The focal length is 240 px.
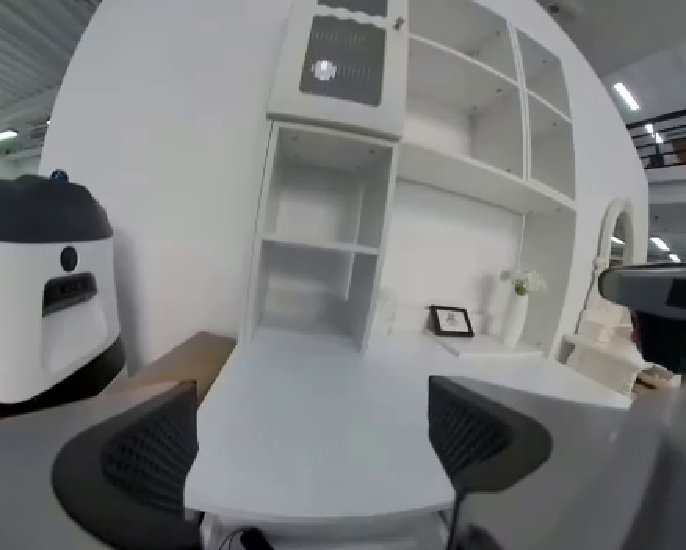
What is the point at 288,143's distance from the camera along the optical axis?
52.4 centimetres

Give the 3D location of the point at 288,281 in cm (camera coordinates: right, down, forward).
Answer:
(-17.0, 2.0, 73.1)

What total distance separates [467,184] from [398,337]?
0.52 m

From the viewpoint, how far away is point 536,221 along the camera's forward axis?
787 mm

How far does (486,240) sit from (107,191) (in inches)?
56.38

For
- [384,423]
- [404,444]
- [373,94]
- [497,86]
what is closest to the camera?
[404,444]

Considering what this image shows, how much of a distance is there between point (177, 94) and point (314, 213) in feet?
2.18

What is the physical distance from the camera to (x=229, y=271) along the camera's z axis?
70.9cm

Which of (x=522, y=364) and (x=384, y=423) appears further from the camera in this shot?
(x=522, y=364)

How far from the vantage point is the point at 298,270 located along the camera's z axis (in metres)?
0.73

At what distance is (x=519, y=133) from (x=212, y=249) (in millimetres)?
1013

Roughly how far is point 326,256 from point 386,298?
225mm

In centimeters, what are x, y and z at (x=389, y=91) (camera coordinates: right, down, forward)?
(11.2, -41.0, 44.9)

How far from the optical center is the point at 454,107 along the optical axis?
71.8 cm

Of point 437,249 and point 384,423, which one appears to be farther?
point 437,249

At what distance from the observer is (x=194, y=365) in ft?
1.58

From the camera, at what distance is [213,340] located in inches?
25.01

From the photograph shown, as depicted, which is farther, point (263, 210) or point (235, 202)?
point (235, 202)

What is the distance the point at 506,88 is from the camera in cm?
54.7

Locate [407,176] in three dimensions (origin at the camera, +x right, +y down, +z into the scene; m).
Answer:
(0.209, -0.310, 0.708)

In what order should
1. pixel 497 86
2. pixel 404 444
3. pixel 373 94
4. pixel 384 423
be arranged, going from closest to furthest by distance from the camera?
1. pixel 404 444
2. pixel 384 423
3. pixel 373 94
4. pixel 497 86

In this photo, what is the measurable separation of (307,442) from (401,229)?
667 millimetres

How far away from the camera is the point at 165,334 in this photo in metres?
0.70
